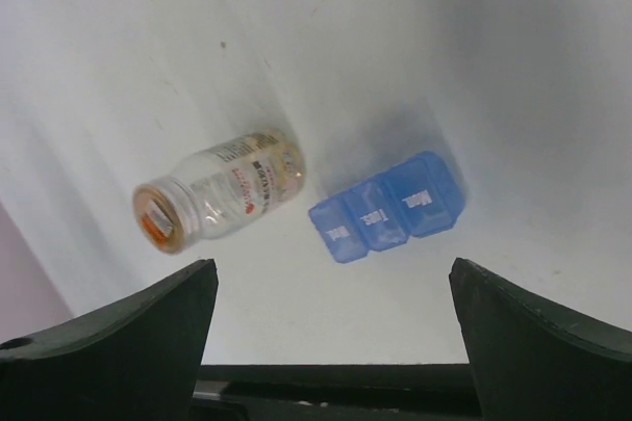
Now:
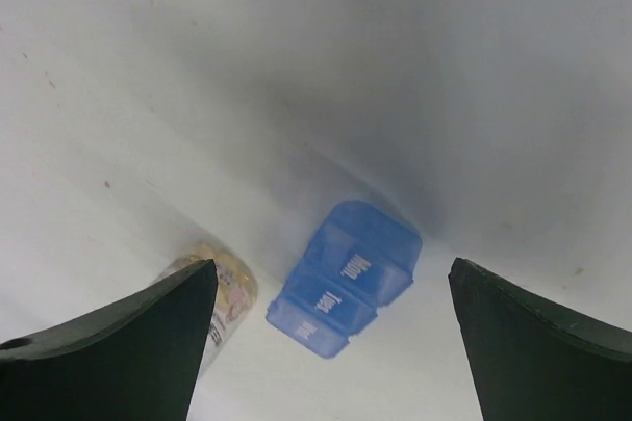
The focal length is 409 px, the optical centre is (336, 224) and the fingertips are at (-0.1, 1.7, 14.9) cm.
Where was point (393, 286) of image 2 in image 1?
[433, 224]
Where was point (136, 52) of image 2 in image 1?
out of view
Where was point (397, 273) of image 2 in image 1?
[444, 216]
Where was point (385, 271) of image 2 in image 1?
[437, 211]
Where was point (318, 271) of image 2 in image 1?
[384, 191]
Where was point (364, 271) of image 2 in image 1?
[422, 205]
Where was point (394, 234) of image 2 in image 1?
[453, 189]
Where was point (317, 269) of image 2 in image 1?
[384, 189]
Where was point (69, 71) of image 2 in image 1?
out of view
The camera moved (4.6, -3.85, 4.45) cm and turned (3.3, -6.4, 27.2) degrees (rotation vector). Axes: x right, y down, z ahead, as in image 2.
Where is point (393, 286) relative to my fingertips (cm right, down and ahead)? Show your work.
In image 1: (433, 224)
Lens distortion: small
Corrected for the turn = (433, 224) rotated by (-3.3, 6.4, -27.2) degrees = (475, 190)
Parallax in y = 190 − 286 = -96 px
Pixels from centre = 190 − 224 = -34 px
Depth = (focal length × move down − pixels from centre × move ahead) / parallax = (409 × (-3.85) − (-34) × 4.45) / (-96) = (-1574.65 − (-151.3)) / (-96) = -1423.35 / (-96) = 14.8 cm
Right of the camera = (x − centre x) × depth / focal length = (393 − 336) × 14.8 / 409 = 2.1 cm
Down from the camera = (y − centre y) × depth / focal length = (286 − 224) × 14.8 / 409 = 2.2 cm
From the fingertips = (right, down, depth) − fingertips = (2.1, 2.2, 14.8) − (-0.1, 1.7, 14.9) = (2.2, 0.5, -0.1) cm
Would the fingertips close on that exact spot? maybe
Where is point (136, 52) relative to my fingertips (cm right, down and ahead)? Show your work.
In image 1: out of view, so can't triangulate
Estimated depth ≈ 16.3 cm
Right of the camera ≈ -8.1 cm
Down from the camera ≈ -7.0 cm
From the fingertips = (right, down, depth) − fingertips = (-8.1, -7.0, 16.3) − (-0.1, 1.7, 14.9) = (-8.0, -8.7, 1.4) cm
Would the fingertips close on that exact spot? no
